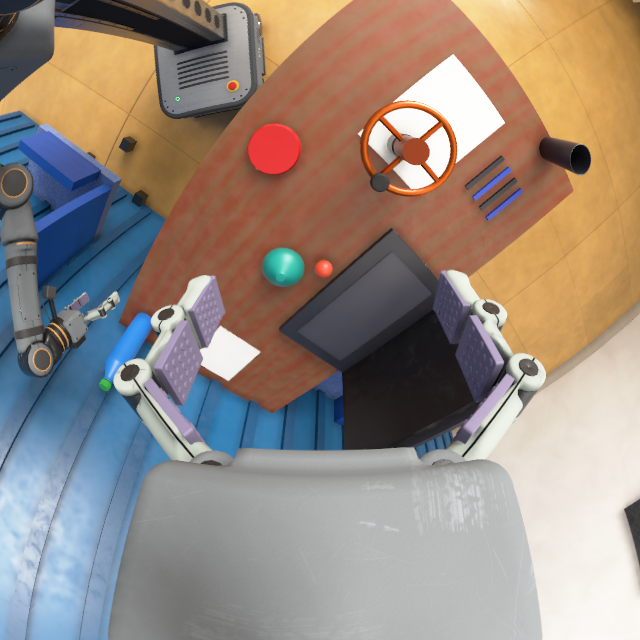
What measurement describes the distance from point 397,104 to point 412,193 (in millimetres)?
180

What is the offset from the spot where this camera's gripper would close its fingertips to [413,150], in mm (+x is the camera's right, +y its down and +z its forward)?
(162, -285, 305)

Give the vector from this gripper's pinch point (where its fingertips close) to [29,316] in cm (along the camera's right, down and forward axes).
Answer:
(-51.9, 0.8, 20.2)

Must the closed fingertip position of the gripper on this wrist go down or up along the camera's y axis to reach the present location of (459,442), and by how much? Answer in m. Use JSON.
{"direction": "down", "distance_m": 0.048}

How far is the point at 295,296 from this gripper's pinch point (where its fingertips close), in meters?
0.69

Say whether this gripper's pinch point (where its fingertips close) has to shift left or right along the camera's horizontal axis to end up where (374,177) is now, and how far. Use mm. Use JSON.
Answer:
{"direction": "right", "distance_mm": 94}

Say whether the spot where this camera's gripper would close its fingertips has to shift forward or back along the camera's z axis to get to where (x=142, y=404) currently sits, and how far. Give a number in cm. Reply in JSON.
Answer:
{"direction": "back", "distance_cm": 5.8}

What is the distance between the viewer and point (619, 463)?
119.8 cm

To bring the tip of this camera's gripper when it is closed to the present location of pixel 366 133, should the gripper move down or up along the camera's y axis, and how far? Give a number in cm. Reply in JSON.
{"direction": "up", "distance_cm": 32.4}

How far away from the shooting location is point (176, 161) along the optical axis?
1205mm

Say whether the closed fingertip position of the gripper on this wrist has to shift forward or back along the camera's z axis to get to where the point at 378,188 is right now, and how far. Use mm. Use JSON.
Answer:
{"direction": "forward", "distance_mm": 355}

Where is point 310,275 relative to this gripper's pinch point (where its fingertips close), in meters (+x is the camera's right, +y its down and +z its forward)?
(-0.029, -0.104, 0.637)

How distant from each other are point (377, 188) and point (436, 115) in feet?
0.62

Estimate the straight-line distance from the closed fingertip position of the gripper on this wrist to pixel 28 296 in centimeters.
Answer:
56.0

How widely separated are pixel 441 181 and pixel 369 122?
7.17 inches

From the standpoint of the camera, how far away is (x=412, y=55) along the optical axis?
0.42 m

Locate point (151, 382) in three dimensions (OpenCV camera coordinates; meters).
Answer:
(-0.054, 0.020, 0.083)

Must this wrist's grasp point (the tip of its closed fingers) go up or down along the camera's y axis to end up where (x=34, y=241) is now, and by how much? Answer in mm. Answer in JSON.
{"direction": "up", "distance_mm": 132}

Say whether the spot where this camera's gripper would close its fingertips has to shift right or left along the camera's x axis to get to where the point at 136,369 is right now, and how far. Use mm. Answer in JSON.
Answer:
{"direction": "left", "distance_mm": 66}

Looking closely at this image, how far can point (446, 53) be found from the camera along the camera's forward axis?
0.40 m
